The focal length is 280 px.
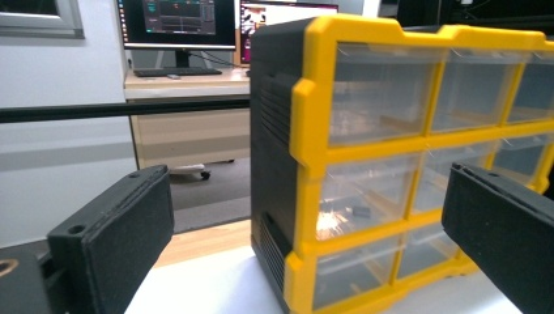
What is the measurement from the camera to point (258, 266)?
40.3 cm

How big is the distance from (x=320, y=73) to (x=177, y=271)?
333 mm

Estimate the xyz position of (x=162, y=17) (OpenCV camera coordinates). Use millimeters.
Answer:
(-594, -721, 1457)

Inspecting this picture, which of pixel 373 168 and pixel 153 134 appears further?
pixel 153 134

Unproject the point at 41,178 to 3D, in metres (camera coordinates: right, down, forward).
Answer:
(-0.964, 0.087, 1.146)

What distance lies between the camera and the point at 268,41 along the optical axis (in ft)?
0.865

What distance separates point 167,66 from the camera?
1.714m

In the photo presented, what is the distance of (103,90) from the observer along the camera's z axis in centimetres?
113.0

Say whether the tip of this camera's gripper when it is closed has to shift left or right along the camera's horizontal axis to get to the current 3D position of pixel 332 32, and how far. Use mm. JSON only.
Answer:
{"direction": "right", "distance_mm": 27}

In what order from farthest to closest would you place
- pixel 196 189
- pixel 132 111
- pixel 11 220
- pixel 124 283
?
pixel 196 189 > pixel 11 220 > pixel 132 111 > pixel 124 283

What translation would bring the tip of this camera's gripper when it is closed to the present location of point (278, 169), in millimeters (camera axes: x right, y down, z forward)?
(-8, 4, 160)

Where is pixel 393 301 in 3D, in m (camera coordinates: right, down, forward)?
(0.141, 0.175, 0.342)

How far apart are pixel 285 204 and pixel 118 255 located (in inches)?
8.36

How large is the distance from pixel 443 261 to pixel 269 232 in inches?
10.02

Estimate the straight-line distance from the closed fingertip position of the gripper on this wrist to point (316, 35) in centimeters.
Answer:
11.5

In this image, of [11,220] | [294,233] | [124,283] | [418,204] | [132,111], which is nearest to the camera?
[124,283]

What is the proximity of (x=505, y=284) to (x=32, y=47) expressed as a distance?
4.511 ft

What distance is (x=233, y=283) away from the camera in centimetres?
37.2

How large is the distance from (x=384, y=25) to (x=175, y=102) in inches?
35.44

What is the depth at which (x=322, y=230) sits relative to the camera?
0.863ft

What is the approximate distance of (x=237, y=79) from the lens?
1.420 metres

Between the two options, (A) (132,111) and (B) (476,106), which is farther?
(A) (132,111)

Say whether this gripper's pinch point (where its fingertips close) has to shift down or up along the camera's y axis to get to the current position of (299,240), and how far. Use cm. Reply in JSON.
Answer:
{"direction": "down", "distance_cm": 6.6}

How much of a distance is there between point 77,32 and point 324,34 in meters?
1.199

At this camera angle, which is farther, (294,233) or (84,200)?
(84,200)

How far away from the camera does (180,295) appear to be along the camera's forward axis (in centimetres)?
35.2

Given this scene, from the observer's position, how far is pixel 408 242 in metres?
0.313
